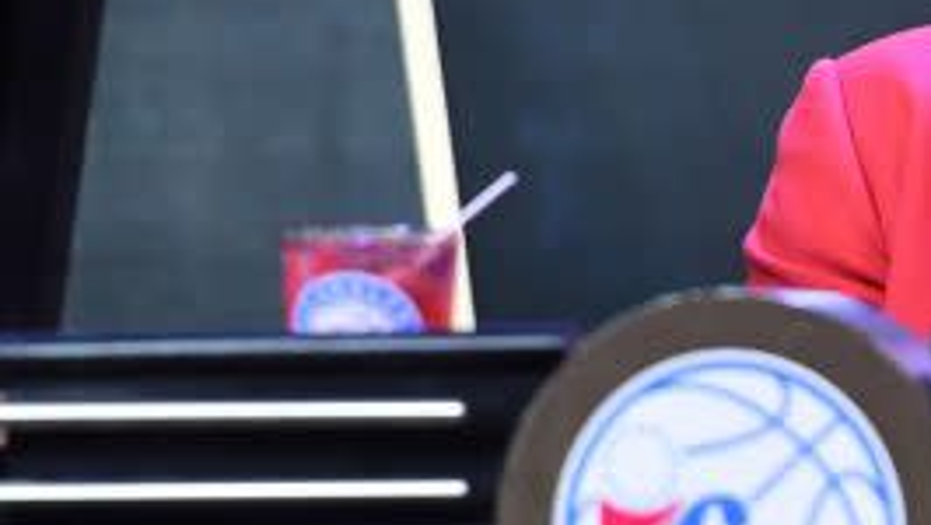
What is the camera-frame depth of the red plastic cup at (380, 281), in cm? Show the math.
Edges: (281, 277), (458, 277)
True size parallel to the image plane ≈ 11.3 cm
Size in pixels = 458 - 281 = 177 px
Focal length ≈ 8950 px
Depth = focal length · true size / size in pixels = 8950 · 11.3 / 177 = 571.4 cm
